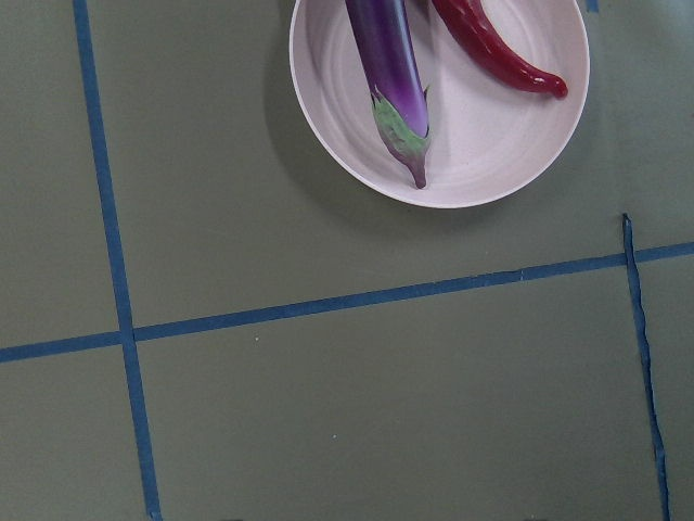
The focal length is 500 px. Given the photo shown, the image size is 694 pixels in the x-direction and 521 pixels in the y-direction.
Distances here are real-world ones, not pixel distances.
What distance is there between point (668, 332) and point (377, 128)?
295 millimetres

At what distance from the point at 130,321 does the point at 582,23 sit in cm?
40.7

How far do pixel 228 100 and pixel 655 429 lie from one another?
1.428ft

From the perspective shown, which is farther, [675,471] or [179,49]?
[675,471]

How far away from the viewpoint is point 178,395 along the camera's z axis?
376mm

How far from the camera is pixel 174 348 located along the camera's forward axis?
0.38m

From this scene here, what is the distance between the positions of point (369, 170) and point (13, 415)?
313 mm

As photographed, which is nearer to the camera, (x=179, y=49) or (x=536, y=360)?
(x=179, y=49)

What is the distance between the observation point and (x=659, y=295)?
1.376 ft

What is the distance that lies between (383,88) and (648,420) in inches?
13.54

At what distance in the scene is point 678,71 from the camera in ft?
1.40

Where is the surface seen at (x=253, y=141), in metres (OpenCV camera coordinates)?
(-0.072, -0.093, 0.385)

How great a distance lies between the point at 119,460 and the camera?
1.217ft

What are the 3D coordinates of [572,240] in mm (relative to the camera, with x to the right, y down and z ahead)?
(183, -19, 412)

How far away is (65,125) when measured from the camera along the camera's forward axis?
1.217 feet

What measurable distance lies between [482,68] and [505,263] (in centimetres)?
15.5

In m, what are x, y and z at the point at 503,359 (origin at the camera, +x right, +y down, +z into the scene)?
(0.125, 0.077, 0.404)

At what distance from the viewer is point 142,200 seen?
37.6cm

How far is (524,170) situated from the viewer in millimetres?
383

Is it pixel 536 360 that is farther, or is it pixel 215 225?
pixel 536 360

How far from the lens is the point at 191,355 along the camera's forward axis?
37.8 cm
